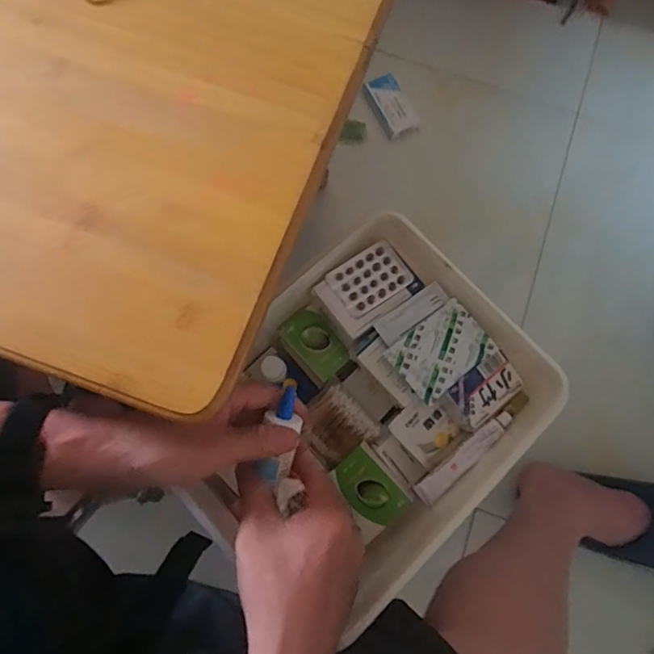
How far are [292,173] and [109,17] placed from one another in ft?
0.630

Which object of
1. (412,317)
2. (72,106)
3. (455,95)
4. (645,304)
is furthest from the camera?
(455,95)

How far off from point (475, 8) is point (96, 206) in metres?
1.071

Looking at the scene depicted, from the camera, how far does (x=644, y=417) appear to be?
905 millimetres

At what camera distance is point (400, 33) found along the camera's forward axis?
1001mm

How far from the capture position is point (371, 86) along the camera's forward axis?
968mm

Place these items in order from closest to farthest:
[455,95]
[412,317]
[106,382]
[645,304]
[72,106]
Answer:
[106,382] → [72,106] → [412,317] → [645,304] → [455,95]

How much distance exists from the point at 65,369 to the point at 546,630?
1.635ft

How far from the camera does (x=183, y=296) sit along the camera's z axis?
0.992 feet

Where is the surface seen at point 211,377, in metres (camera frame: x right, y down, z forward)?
(-0.070, 0.030, 0.289)

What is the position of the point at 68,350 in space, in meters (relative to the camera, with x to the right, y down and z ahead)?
(-0.157, 0.014, 0.291)

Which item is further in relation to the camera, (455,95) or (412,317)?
(455,95)

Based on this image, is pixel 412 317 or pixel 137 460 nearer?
pixel 137 460

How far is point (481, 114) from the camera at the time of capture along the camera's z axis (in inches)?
40.55

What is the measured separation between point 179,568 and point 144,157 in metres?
0.385

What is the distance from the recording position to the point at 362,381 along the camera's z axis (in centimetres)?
56.3

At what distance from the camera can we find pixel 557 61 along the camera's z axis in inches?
40.79

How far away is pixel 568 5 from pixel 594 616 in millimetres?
1215

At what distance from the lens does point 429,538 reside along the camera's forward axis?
1.409 ft

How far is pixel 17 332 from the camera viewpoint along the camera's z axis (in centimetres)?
29.2

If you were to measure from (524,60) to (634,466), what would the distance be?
86.7 centimetres

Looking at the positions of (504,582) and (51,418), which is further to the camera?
(504,582)

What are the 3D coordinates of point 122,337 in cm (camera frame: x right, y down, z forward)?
(-12.6, 0.7, 29.5)
